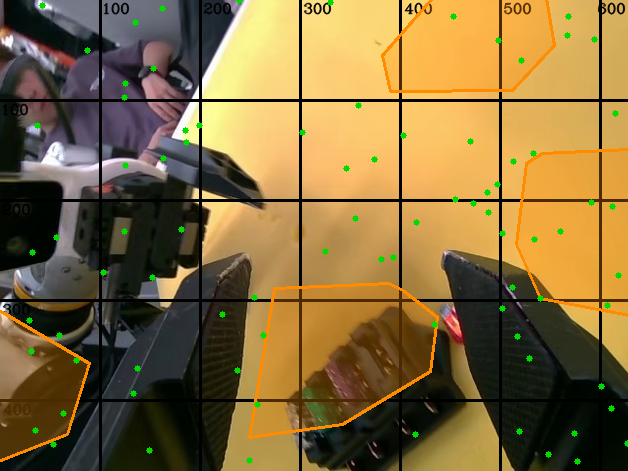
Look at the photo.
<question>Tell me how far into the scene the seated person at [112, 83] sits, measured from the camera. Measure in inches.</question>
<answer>47.5 inches or so.</answer>
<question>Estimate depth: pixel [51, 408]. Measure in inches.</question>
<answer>13.0 inches.</answer>
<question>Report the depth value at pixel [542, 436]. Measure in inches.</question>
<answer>Estimated at 2.5 inches.</answer>
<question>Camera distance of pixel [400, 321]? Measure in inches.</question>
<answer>It's roughly 6.5 inches from the lens.</answer>
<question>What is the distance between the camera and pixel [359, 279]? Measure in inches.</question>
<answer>Approximately 8.0 inches.</answer>
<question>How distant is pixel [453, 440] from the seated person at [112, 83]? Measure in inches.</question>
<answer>Best guess: 54.5 inches.</answer>
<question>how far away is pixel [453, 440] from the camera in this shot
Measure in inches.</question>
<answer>I'd say 5.8 inches.</answer>
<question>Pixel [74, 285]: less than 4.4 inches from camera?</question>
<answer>no</answer>
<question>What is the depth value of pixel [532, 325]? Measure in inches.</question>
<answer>The camera is 2.6 inches from pixel [532, 325].</answer>
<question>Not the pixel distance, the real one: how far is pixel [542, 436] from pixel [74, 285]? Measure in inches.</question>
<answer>Just about 11.5 inches.</answer>
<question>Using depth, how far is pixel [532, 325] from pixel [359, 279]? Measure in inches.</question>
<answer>About 5.5 inches, straight-line.</answer>
